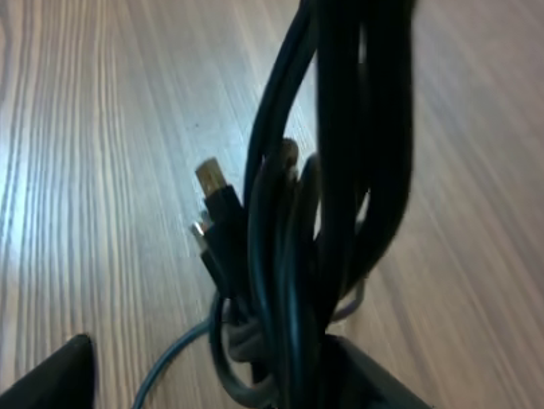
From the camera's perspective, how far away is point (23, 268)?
1.035 feet

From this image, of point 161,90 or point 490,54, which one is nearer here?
point 161,90

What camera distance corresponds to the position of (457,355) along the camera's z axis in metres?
0.309

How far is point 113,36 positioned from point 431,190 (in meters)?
0.327

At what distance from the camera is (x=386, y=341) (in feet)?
1.018

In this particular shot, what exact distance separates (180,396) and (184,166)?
17.6 centimetres

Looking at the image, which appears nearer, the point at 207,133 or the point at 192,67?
the point at 207,133

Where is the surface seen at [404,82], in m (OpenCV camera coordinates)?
(0.022, -0.021, 0.077)

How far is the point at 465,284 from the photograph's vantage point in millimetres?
330

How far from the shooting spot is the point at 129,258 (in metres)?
0.323

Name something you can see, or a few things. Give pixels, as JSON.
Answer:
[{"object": "plug", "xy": [215, 178]}]

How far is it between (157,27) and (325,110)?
40.0 centimetres

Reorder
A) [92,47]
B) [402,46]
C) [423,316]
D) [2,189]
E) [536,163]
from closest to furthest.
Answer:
[402,46], [423,316], [2,189], [536,163], [92,47]

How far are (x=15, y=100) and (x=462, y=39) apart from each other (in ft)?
1.389

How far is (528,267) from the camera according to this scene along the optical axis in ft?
1.108

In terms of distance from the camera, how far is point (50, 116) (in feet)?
1.226

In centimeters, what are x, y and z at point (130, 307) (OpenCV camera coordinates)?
(-10.3, 7.5, 30.8)

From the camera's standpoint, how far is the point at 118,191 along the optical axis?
0.346 m
